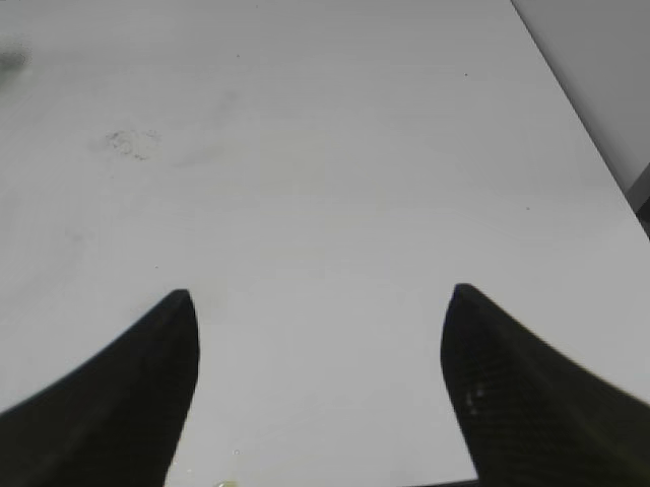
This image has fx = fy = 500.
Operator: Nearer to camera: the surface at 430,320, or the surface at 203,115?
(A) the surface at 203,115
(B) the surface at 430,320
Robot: B
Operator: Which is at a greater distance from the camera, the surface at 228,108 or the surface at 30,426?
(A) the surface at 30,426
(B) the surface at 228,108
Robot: B
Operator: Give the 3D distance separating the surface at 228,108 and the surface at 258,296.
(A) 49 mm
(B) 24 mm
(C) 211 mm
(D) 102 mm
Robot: C
